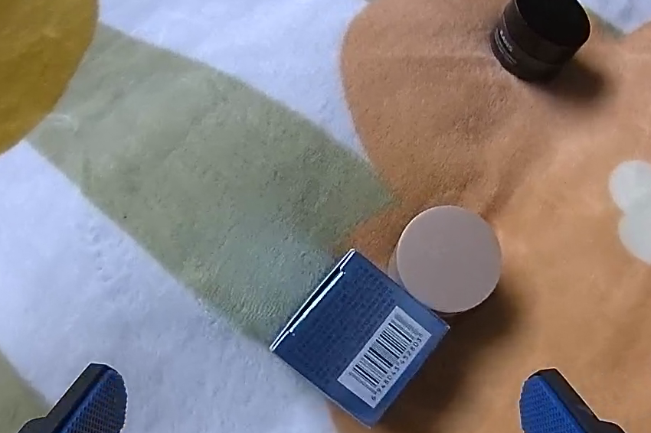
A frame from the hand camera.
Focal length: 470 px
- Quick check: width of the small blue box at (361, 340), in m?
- 0.037 meters
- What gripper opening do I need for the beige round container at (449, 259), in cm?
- 3.3 centimeters
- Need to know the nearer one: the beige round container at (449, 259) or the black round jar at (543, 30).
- the beige round container
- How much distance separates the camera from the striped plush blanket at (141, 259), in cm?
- 16.0 centimeters
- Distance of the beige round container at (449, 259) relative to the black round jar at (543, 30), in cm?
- 10.5 centimeters
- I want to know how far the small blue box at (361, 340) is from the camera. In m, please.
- 0.128 meters
